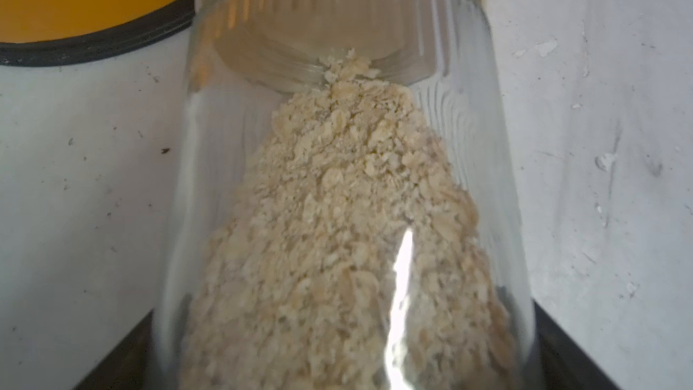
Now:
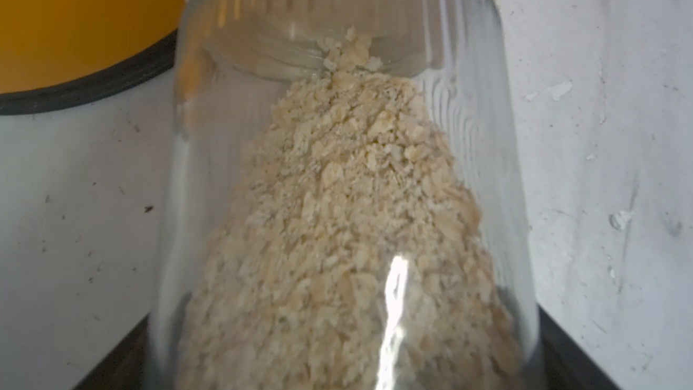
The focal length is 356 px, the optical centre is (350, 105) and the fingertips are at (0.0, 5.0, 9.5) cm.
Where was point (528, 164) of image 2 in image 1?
[517, 112]
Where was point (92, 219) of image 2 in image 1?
[112, 160]
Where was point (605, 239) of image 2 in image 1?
[592, 179]
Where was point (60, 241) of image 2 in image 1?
[81, 180]
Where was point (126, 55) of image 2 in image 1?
[148, 10]
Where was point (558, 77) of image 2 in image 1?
[545, 36]
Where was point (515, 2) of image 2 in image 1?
out of view
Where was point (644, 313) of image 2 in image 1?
[630, 245]
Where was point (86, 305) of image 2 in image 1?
[104, 238]
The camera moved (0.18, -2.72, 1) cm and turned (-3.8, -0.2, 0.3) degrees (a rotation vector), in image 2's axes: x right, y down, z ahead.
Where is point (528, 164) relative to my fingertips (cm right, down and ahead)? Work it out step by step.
In image 1: (517, 112)
Lens distortion: small
With the camera's turn undone = (517, 112) rotated by (3.8, 0.2, -0.3) degrees = (519, 87)
Shift in y = 87 − 164 = -77 px
Pixels from centre = 87 − 105 = -18 px
Depth = (focal length × move down − pixels from centre × move ahead) / shift = (356 × (-2.72) − (-18) × 1) / (-77) = (-968.32 − (-18)) / (-77) = -950.32 / (-77) = 12.3 cm
Right of the camera = (x − centre x) × depth / focal length = (528 − 350) × 12.3 / 356 = 6.2 cm
Down from the camera = (y − centre y) × depth / focal length = (164 − 105) × 12.3 / 356 = 2.0 cm
Offset = (right, down, depth) − fingertips = (6.2, 2.0, 12.3) − (0.0, 5.0, 9.5) = (6.2, -3.0, 2.8) cm
Between the fingers? no
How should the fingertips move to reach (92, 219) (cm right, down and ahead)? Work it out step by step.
In image 1: (112, 160)
Lens distortion: small
With the camera's turn undone = (112, 160) rotated by (3.8, 0.2, -0.3) degrees = (116, 137)
Shift in y = 137 − 219 = -82 px
Pixels from centre = 137 − 105 = 32 px
Depth = (focal length × move down − pixels from centre × move ahead) / shift = (356 × (-2.72) − 32 × 1) / (-82) = (-968.32 − 32) / (-82) = -1000.32 / (-82) = 12.2 cm
Right of the camera ≈ -8.8 cm
Down from the camera ≈ 3.7 cm
Offset = (right, down, depth) − fingertips = (-8.8, 3.7, 12.2) − (0.0, 5.0, 9.5) = (-8.8, -1.3, 2.7) cm
Between the fingers? no
